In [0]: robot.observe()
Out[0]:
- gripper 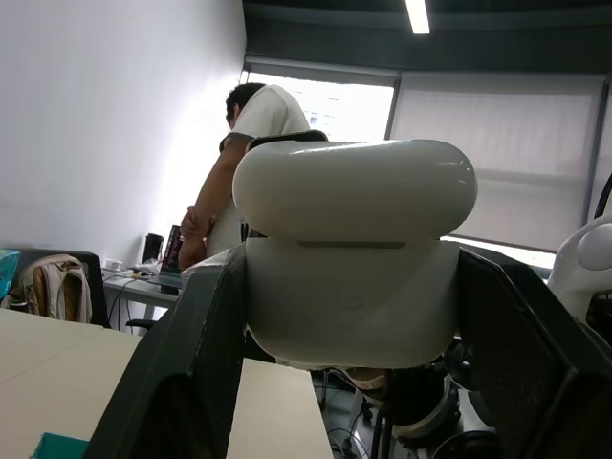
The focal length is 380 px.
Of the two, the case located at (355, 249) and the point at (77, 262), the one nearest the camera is the case located at (355, 249).
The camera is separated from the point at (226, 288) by 3 in.
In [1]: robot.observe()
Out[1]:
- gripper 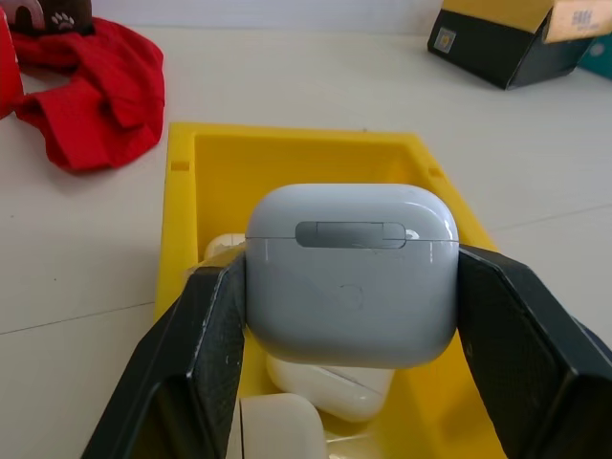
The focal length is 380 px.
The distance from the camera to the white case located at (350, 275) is 3 in.
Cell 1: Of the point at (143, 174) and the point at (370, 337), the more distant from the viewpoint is the point at (143, 174).
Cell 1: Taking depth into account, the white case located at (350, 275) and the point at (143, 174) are 9 in apart.
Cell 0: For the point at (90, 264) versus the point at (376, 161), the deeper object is the point at (90, 264).
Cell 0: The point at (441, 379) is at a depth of 11 in.
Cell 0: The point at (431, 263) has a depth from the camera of 4 in.
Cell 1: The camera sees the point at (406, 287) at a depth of 3 in.
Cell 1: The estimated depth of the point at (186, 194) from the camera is 6 in.
